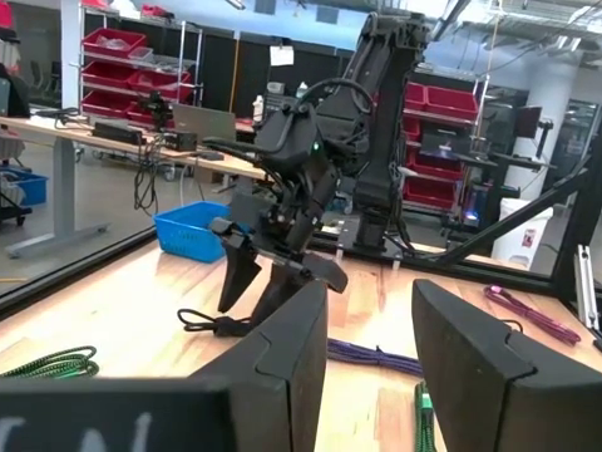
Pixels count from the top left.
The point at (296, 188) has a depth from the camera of 17.8 in.
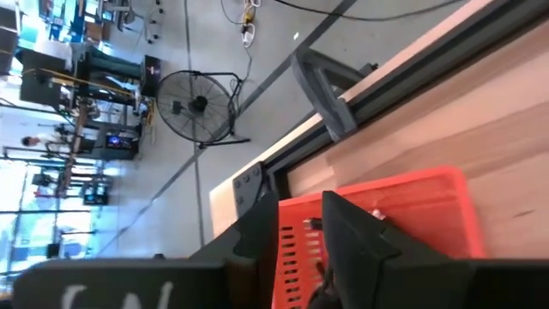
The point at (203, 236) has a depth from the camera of 90.5 in.
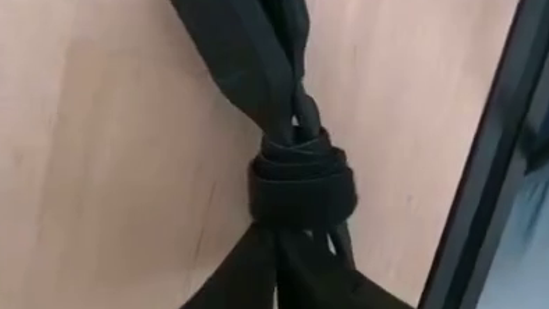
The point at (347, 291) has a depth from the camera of 2.8 in.
